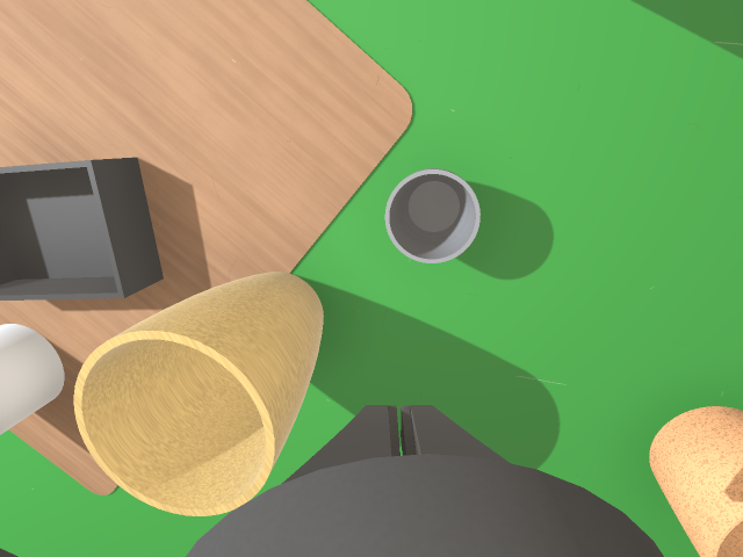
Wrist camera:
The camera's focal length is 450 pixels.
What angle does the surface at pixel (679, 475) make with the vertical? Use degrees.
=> Around 2 deg
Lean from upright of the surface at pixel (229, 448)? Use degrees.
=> Around 4 deg
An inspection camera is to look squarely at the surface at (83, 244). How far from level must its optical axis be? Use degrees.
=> Around 90 deg
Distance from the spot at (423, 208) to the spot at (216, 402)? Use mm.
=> Around 171 millimetres
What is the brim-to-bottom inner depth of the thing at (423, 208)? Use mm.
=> Around 40 millimetres
